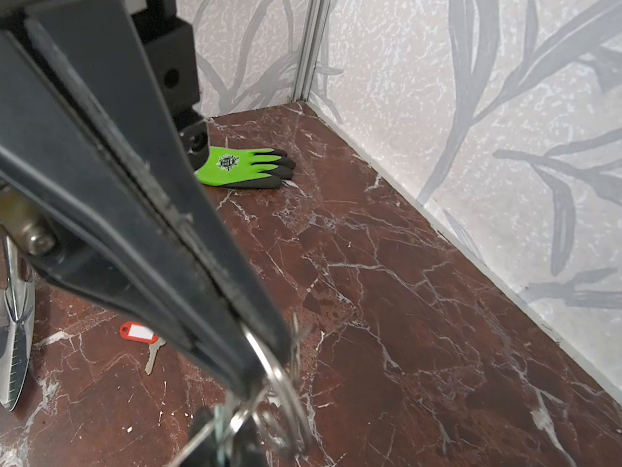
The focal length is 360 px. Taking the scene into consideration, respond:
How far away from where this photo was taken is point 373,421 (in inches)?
16.97

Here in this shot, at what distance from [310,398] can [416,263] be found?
0.873 ft

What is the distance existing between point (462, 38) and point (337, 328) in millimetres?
437

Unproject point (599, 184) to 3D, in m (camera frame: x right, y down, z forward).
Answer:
(0.324, -0.057, 0.527)

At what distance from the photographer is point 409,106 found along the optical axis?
70.1 centimetres

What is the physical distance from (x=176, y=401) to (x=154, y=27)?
0.374 meters

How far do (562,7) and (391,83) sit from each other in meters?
0.259

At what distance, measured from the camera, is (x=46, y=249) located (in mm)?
83

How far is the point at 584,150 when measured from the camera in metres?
0.527

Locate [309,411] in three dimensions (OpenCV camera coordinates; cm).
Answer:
(-0.7, 18.0, 41.7)

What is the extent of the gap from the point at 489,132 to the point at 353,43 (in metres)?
0.316

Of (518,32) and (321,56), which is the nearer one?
(518,32)

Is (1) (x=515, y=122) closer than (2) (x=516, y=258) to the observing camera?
Yes

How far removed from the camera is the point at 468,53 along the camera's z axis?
1.968 ft

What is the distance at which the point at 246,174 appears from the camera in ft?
2.062

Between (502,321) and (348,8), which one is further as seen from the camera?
(348,8)

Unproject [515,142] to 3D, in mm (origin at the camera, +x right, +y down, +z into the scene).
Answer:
(267, -120, 584)

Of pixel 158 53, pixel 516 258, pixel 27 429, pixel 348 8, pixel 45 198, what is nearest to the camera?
pixel 45 198

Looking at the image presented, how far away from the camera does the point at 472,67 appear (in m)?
0.600

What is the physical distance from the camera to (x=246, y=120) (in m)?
0.779

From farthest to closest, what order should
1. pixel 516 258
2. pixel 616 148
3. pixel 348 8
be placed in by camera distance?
pixel 348 8 > pixel 516 258 > pixel 616 148

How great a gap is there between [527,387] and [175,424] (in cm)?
40.9

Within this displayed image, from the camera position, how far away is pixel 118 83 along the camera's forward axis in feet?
0.206
